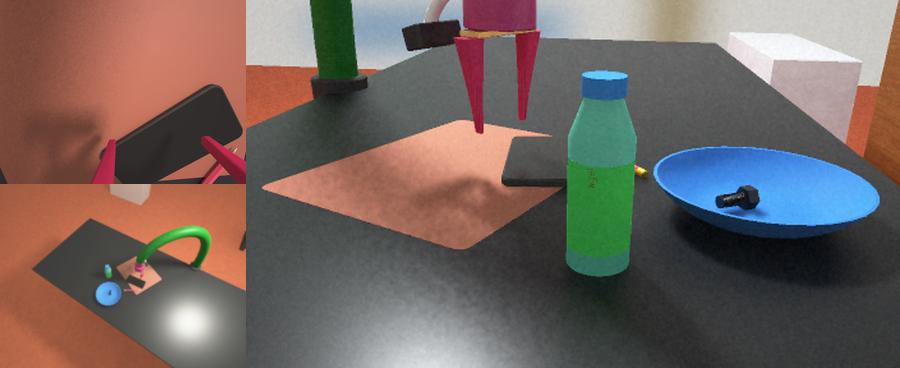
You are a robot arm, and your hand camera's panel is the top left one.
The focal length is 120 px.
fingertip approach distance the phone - 1.3in
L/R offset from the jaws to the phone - 1.2in right
